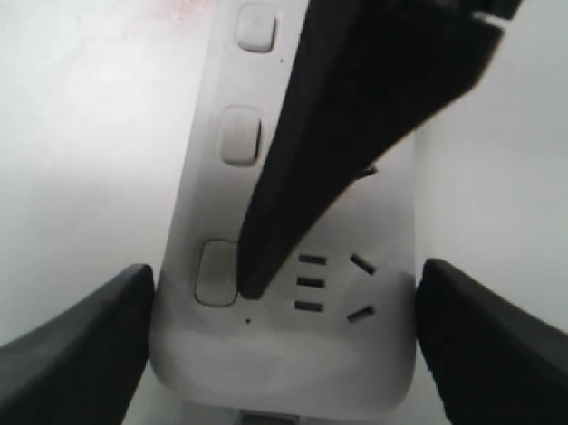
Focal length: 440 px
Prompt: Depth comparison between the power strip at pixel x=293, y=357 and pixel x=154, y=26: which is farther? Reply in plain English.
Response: The more distant is pixel x=154, y=26.

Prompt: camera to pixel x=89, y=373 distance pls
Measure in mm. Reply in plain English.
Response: 80 millimetres from the camera.

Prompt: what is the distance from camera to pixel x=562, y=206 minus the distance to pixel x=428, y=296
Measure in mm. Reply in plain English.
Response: Close to 60 millimetres.

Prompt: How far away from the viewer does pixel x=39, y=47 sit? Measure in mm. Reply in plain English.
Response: It's roughly 172 millimetres from the lens.

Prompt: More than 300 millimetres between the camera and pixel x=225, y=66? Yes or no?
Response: No

